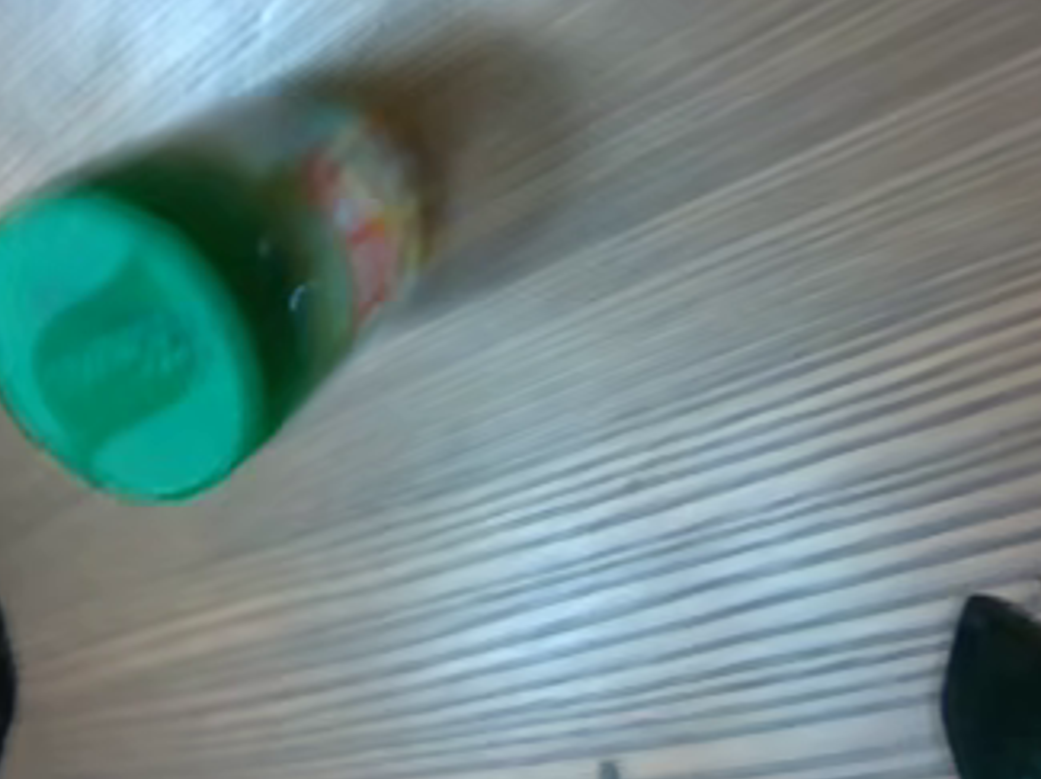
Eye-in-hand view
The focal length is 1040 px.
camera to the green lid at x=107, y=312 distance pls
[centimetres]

About 18.8 cm.

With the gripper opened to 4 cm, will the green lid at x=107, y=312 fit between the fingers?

No.

